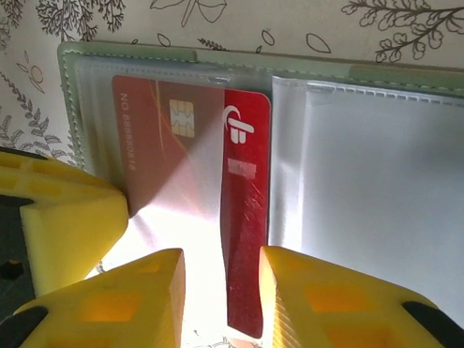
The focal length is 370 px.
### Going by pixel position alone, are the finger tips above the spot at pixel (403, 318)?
Yes.

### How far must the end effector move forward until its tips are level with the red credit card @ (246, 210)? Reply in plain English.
Approx. 0.7 in.

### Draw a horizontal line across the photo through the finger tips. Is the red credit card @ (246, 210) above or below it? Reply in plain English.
The red credit card @ (246, 210) appears above the finger tips in the photo.

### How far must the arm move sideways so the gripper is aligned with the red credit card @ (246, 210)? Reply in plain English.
It's 0.3 in to the right.

